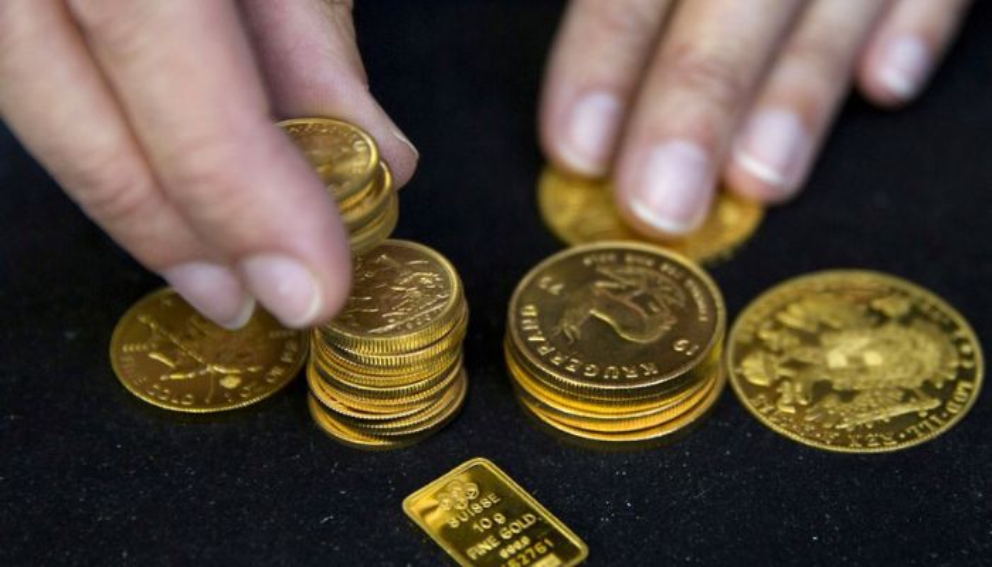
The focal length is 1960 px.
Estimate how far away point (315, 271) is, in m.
0.257
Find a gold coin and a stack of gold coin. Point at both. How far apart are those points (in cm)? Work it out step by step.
Gold coin: at (855, 362), depth: about 30.5 cm
Stack of gold coin: at (615, 343), depth: about 29.7 cm
Offset across the image: about 3.8 cm
Depth offset = 30.5 - 29.7 = 0.8 cm
Distance = sqrt(offset across the image^2 + depth offset^2) = sqrt(3.8^2 + 0.8^2) = 3.9 cm
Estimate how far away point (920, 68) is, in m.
0.364
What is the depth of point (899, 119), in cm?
36.2
